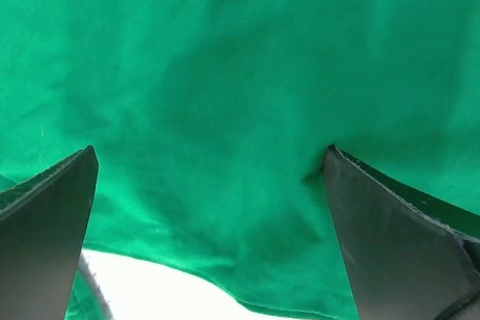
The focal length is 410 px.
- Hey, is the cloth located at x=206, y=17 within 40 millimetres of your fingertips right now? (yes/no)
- No.
